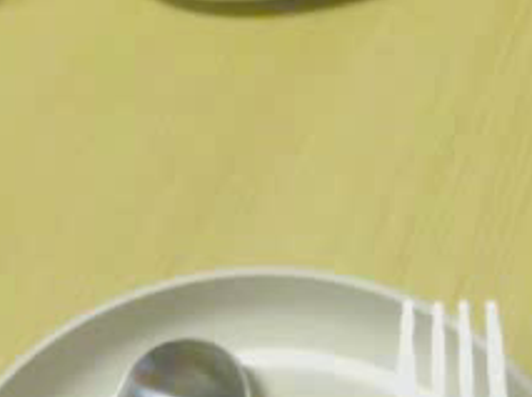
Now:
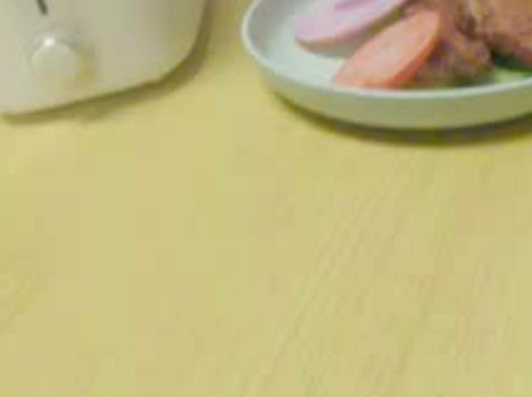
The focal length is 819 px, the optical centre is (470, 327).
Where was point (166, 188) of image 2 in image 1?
[26, 74]
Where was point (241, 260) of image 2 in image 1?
[78, 138]
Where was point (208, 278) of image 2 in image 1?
[49, 156]
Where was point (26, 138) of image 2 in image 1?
out of view
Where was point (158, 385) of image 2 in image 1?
out of view
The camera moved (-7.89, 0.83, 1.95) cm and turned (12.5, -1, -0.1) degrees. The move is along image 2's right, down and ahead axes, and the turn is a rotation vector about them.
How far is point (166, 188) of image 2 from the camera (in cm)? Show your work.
Same point in image 1: (26, 74)
Lens distortion: too large to triangulate
Estimated depth ≈ 38.1 cm
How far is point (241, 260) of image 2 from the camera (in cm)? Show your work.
Same point in image 1: (78, 138)
Lens distortion: too large to triangulate
Estimated depth ≈ 34.1 cm
